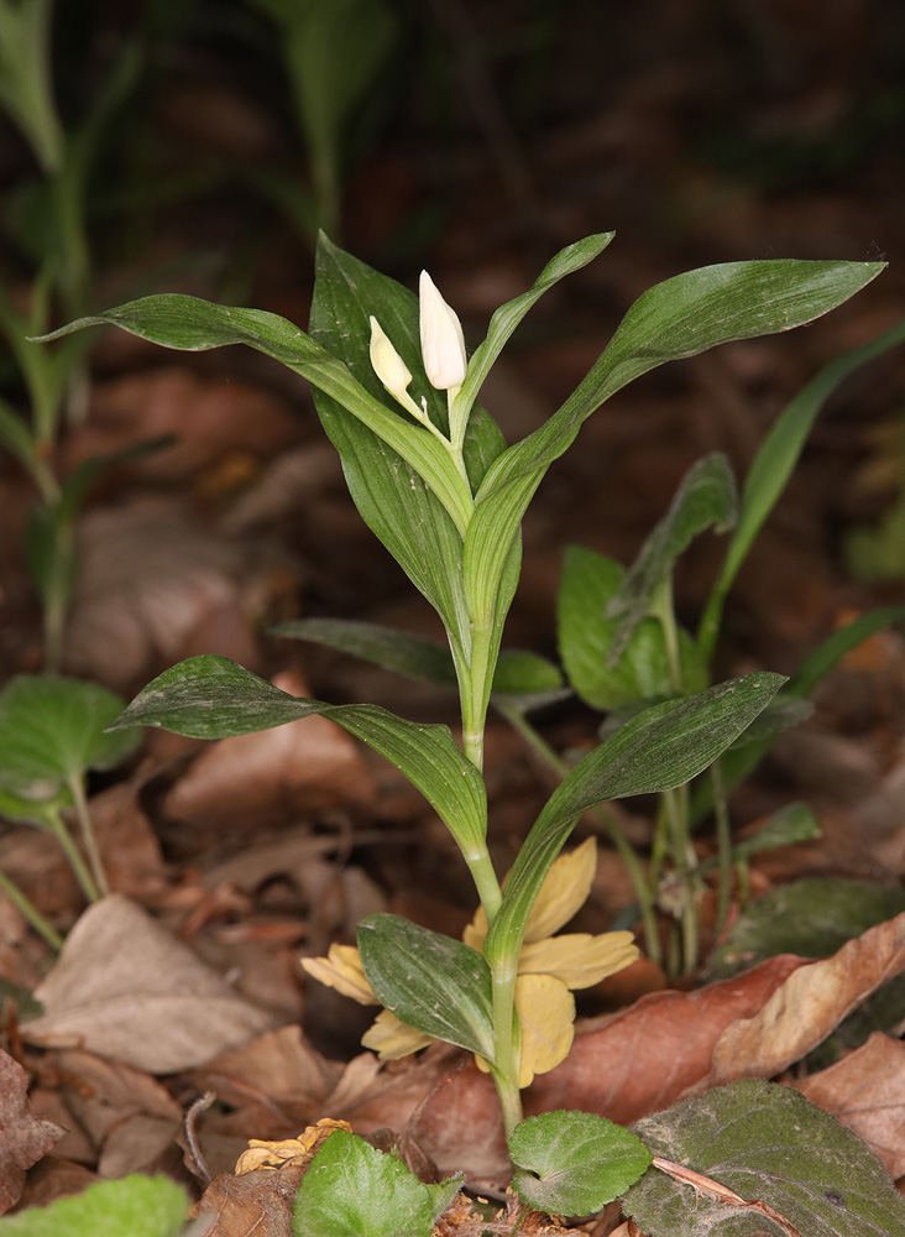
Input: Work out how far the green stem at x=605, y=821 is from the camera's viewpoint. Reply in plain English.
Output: The picture puts the green stem at x=605, y=821 at a depth of 0.389 m.
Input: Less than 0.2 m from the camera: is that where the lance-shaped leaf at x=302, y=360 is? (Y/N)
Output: N
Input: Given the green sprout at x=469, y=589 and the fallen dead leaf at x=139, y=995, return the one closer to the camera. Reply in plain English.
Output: Of the two, the green sprout at x=469, y=589 and the fallen dead leaf at x=139, y=995, the one nearest the camera is the green sprout.
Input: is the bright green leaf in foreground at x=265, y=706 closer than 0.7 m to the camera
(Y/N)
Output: Y
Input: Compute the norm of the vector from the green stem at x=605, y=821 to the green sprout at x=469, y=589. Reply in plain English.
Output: The distance of the green stem at x=605, y=821 from the green sprout at x=469, y=589 is about 0.097 m.
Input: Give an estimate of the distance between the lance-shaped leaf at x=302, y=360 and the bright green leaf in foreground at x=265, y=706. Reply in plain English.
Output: As the crow flies, the lance-shaped leaf at x=302, y=360 to the bright green leaf in foreground at x=265, y=706 is 0.060 m.
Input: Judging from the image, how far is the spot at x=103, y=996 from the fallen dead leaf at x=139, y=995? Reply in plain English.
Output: The Euclidean distance from the spot at x=103, y=996 to the fallen dead leaf at x=139, y=995 measures 0.008 m.
